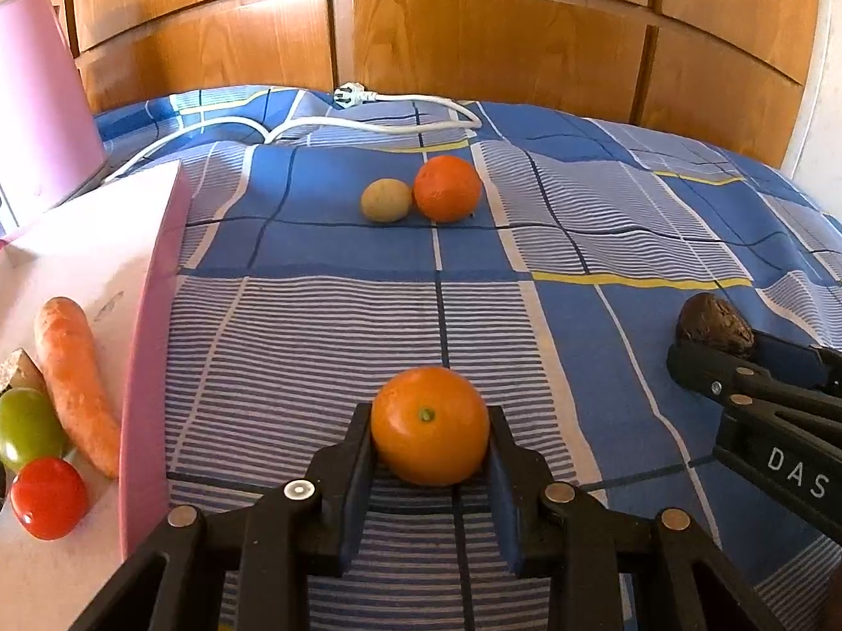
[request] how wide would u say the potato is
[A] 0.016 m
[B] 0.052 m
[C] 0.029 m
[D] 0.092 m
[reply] C
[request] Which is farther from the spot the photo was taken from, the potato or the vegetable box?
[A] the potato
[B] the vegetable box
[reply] A
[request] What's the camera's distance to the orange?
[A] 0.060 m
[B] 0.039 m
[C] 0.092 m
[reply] C
